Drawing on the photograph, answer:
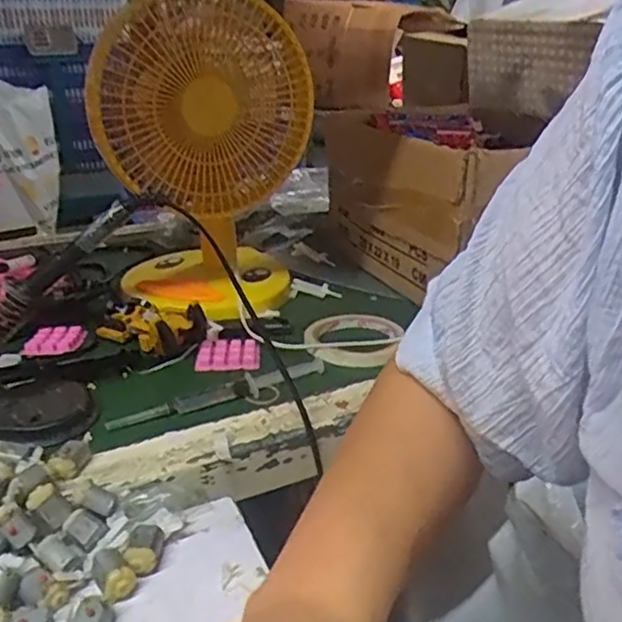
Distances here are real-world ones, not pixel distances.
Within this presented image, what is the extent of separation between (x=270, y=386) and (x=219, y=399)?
0.150 ft

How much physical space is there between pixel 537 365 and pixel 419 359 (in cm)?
9.4

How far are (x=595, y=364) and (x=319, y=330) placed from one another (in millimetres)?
421

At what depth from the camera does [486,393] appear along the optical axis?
0.336 meters

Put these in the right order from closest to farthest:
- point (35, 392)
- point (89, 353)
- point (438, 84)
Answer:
point (35, 392)
point (89, 353)
point (438, 84)

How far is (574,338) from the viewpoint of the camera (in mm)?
269

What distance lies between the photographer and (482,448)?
1.201ft

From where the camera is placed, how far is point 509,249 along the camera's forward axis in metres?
0.303

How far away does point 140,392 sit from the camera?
0.576 meters

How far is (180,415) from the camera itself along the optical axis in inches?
21.27

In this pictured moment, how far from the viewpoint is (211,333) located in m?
0.648

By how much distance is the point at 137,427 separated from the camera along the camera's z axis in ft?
1.728

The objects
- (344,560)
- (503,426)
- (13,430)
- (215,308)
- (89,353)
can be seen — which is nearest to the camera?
(344,560)

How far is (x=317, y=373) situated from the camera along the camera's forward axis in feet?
1.960

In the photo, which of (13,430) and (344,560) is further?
(13,430)

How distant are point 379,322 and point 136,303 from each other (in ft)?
0.832

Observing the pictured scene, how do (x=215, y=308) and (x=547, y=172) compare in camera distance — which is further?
(x=215, y=308)

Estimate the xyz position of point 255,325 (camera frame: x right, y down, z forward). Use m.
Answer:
(-0.056, 0.014, 0.660)

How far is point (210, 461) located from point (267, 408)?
7.7cm

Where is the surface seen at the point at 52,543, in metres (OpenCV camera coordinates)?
(-0.154, 0.139, 0.392)

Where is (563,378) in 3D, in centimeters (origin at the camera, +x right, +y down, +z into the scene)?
(10.8, 2.9, 28.1)

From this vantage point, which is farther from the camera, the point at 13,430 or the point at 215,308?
the point at 215,308

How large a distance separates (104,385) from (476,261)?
0.372 meters
